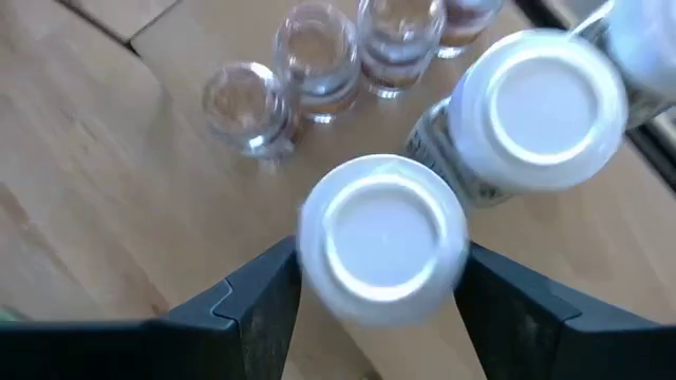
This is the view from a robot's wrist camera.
[INFO] the white-topped jar at (383,227) from gripper fingertips: 3 centimetres
